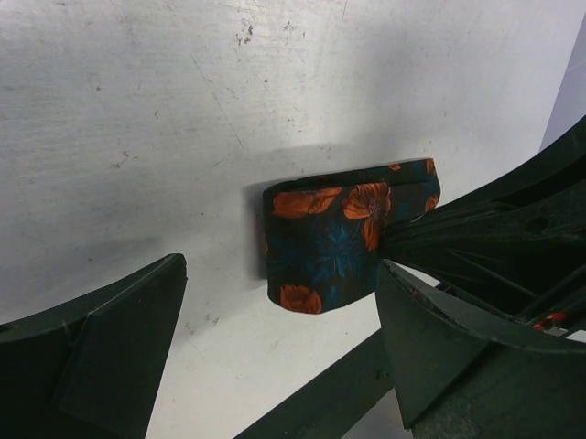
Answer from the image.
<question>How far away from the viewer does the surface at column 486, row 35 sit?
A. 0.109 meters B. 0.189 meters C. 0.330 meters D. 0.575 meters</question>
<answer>C.</answer>
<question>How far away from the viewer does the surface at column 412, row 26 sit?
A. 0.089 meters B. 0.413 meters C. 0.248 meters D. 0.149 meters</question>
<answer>C.</answer>
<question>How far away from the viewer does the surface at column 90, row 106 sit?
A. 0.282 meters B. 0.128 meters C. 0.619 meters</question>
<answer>B.</answer>
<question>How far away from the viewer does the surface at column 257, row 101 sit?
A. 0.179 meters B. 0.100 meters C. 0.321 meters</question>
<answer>A.</answer>
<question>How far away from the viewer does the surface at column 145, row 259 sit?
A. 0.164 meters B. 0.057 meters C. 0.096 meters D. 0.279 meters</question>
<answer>A.</answer>
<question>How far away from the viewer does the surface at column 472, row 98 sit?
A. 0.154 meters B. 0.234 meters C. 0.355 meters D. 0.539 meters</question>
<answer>C.</answer>
